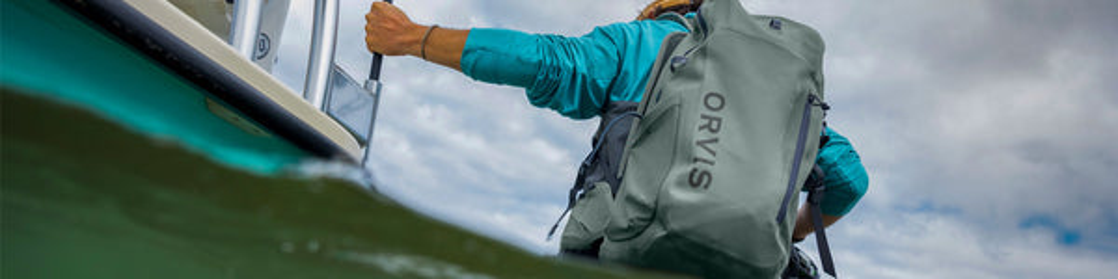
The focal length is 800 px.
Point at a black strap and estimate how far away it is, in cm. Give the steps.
Position in the image: (586, 168)
Opposite edges: (548, 240), (627, 112)
Size in the image = sqrt((627 - 548)**2 + (240 - 112)**2) = 150 px
Real size ~ 32.5 cm
Distance from the camera = focal length * real size / size in the image = 800 * 32.5 / 150 = 173.3 cm
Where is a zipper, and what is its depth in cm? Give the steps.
Position in the image: (798, 155)
Opposite edges: (779, 222), (813, 93)
Size in the image = sqrt((813 - 779)**2 + (222 - 93)**2) = 133 px
Real size ~ 25.9 cm
Distance from the camera = focal length * real size / size in the image = 800 * 25.9 / 133 = 155.8 cm
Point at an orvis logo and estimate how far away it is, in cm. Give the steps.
Position in the image: (707, 140)
Opposite edges: (699, 186), (716, 93)
Size in the image = sqrt((716 - 699)**2 + (186 - 93)**2) = 95 px
Real size ~ 17.0 cm
Distance from the camera = focal length * real size / size in the image = 800 * 17.0 / 95 = 143.2 cm
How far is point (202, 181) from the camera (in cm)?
72.8
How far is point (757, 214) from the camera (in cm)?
136.4
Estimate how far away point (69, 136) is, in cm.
68.3
